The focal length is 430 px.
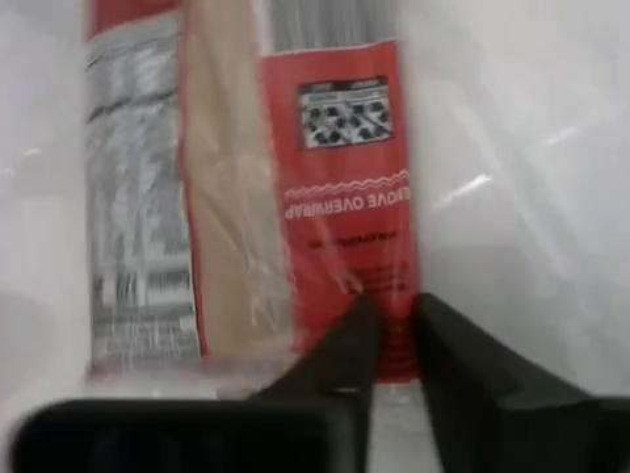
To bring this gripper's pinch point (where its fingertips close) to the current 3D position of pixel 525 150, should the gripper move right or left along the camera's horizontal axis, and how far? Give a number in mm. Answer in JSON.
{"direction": "right", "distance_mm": 31}

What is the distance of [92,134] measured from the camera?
127 millimetres

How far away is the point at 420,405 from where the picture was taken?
100 mm

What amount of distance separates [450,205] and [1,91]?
151mm

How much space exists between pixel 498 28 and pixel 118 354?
130 mm

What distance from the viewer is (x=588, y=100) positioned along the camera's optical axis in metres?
0.095

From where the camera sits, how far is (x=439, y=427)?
0.080 metres

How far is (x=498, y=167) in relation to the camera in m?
0.099

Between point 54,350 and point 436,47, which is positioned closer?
point 436,47

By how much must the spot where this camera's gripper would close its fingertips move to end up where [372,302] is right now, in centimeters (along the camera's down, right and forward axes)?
(-0.4, -0.6, -1.0)

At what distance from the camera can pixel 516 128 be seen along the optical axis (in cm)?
9.9

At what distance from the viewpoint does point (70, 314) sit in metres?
0.132

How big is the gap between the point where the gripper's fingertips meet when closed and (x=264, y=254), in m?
0.036

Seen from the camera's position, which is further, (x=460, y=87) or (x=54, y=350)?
(x=54, y=350)

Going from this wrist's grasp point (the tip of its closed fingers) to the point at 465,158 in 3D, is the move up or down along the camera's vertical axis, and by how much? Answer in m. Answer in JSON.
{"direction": "up", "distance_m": 0.038}

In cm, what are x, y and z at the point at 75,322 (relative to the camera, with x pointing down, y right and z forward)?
(2.6, -7.1, 13.1)

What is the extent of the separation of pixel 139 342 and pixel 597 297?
0.375ft

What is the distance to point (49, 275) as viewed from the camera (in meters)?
0.136

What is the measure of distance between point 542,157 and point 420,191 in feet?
0.098

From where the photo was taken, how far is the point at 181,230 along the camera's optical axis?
0.383 ft

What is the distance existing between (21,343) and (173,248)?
0.206 feet

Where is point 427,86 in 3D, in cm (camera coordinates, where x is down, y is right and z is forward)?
(-3.9, 2.9, 10.7)

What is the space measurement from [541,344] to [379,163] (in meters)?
0.058

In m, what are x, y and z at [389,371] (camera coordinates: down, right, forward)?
(0.033, 0.018, 0.101)
